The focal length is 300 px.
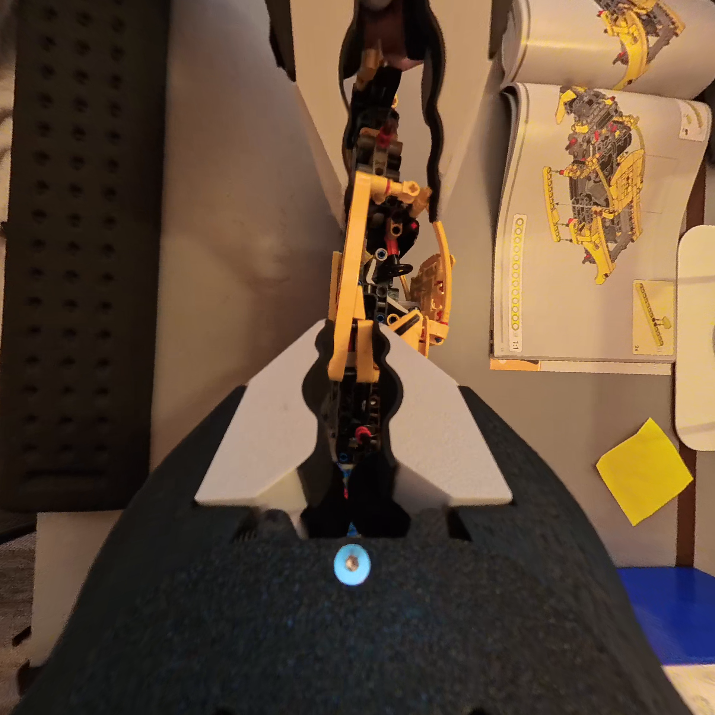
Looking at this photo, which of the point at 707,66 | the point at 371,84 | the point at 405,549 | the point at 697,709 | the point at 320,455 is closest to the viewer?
the point at 405,549

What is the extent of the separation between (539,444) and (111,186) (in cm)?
42.3

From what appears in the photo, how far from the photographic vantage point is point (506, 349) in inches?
11.04

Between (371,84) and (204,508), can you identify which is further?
(371,84)

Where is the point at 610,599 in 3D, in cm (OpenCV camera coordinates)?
(4.1, 3.9, 4.9)

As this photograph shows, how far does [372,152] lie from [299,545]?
0.18 meters

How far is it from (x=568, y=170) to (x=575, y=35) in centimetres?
10.6

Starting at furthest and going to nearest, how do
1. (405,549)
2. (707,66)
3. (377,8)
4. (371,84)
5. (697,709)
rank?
(707,66) > (697,709) > (371,84) > (377,8) > (405,549)

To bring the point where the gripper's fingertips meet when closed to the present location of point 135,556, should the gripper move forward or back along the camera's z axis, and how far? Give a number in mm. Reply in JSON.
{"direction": "back", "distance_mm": 98}

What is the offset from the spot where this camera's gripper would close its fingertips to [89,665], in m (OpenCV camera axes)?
(-0.035, 0.056, -0.113)

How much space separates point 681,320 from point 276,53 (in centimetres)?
41.0

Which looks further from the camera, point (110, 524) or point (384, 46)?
point (110, 524)

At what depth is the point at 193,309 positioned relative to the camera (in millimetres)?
253

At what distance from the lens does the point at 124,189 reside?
0.753ft

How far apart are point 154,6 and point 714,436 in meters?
0.63

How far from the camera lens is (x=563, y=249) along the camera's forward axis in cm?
28.7

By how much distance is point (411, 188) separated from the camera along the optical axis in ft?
0.51

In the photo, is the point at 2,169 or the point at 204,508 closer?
the point at 204,508

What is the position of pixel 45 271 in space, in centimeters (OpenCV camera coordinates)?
(-23.0, -6.4, 22.2)

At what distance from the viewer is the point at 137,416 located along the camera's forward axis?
0.779ft

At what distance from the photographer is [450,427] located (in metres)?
0.08

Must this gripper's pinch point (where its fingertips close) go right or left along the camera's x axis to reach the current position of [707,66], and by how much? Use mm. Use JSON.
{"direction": "right", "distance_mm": 315}

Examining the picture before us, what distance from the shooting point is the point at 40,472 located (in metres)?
0.22

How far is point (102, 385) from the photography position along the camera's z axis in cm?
22.7

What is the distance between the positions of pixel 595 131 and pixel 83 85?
0.41m

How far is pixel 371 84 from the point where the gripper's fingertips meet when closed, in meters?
0.14

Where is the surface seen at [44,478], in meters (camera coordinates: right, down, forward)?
(-0.232, 0.090, 0.223)
